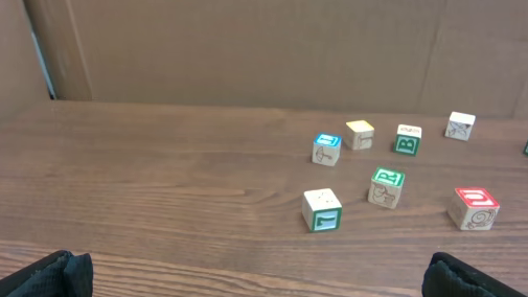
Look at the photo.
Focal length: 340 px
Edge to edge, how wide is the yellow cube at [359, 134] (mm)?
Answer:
35 millimeters
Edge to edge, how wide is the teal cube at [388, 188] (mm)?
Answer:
31 millimeters
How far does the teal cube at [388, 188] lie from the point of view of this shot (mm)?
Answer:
362 millimeters
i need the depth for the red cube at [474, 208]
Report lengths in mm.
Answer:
326 millimeters
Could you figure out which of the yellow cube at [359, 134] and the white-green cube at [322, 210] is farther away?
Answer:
the yellow cube
